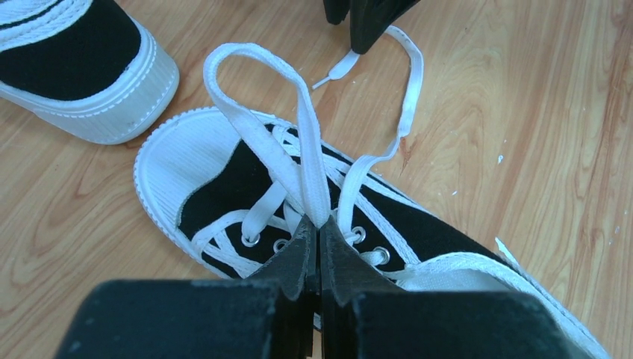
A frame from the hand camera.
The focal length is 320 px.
Distance from the fingertips to the shoe at [89, 72]: 0.135 meters.
